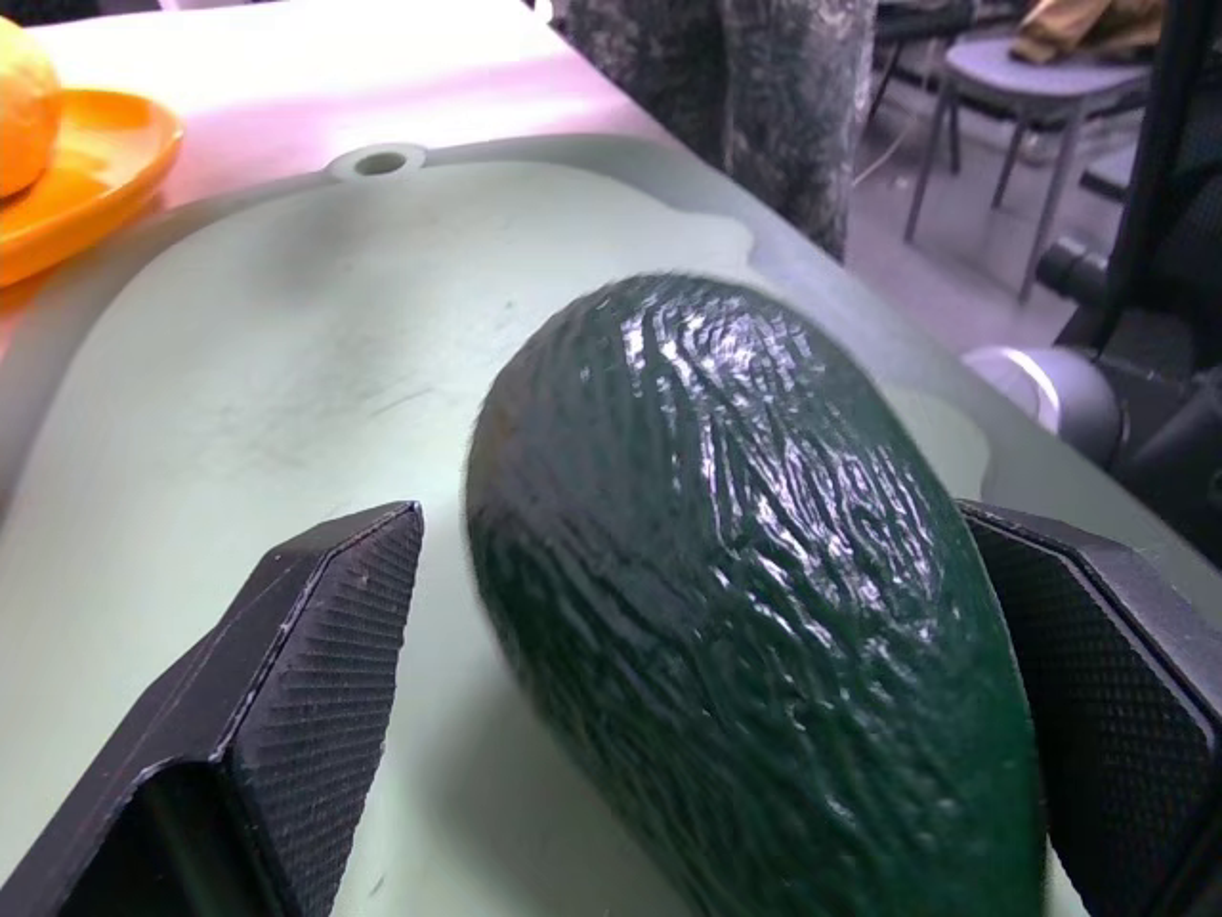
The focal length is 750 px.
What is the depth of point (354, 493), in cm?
14.4
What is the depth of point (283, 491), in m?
0.15
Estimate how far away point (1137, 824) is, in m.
0.06
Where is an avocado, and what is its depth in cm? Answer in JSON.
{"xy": [736, 591], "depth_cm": 6.6}
